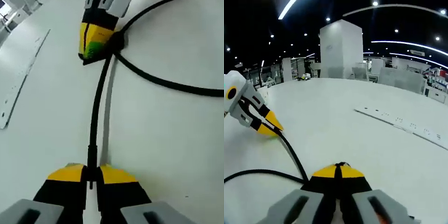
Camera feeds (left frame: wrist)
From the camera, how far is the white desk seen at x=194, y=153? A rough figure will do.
approx. 4 in
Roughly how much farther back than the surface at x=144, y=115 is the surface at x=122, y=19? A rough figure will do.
approx. 3 in
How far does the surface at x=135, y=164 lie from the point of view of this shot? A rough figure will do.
approx. 5 in
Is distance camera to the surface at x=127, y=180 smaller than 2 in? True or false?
false
